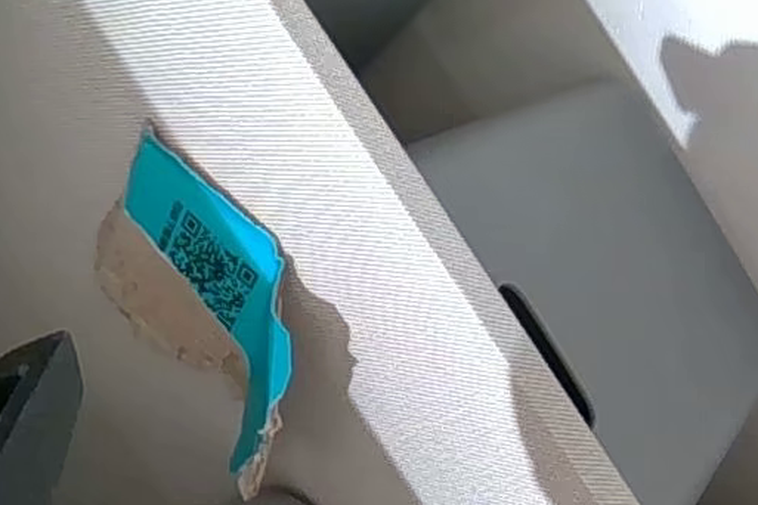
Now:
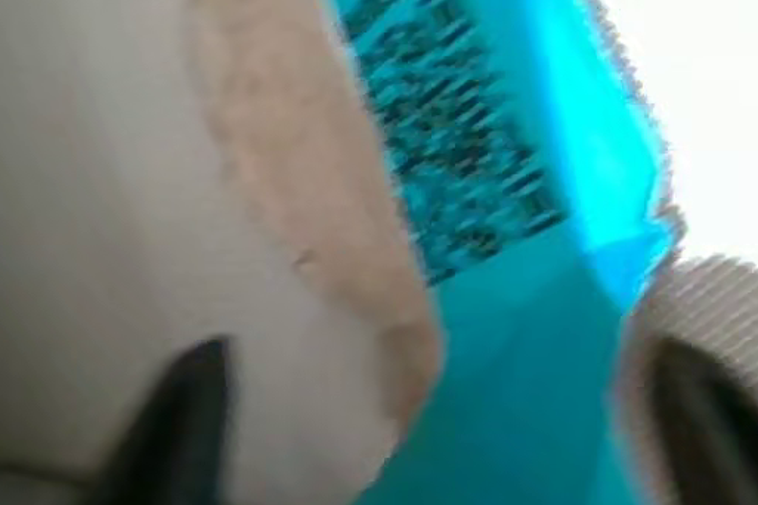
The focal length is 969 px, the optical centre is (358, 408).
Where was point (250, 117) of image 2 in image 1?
[127, 275]
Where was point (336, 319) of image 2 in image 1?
[198, 352]
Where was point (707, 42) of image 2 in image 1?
[272, 164]
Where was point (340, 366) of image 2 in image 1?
[209, 375]
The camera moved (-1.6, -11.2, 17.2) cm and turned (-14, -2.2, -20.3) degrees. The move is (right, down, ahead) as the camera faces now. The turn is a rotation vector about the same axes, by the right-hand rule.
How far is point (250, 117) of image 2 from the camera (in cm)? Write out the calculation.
Same point in image 1: (127, 275)
Lens distortion: small
Corrected for the turn = (127, 275) rotated by (14, 2.2, 20.3) degrees = (257, -46)
Disparity in y = -46 - 117 = -163 px
Pixels from centre = -46 - 408 = -454 px
Depth = (focal length * move down - pixels from centre * move ahead) / disparity = (969 * (-11.2) - (-454) * 17.2) / (-163) = (-10852.8 - (-7808.8)) / (-163) = -3044 / (-163) = 18.7 cm
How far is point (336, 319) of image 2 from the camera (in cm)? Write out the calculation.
Same point in image 1: (198, 352)
Lens distortion: small
Corrected for the turn = (198, 352) rotated by (14, 2.2, 20.3) degrees = (302, 63)
Disparity in y = 63 - 319 = -256 px
Pixels from centre = 63 - 408 = -345 px
Depth = (focal length * move down - pixels from centre * move ahead) / disparity = (969 * (-11.2) - (-345) * 17.2) / (-256) = (-10852.8 - (-5934)) / (-256) = -4918.8 / (-256) = 19.2 cm
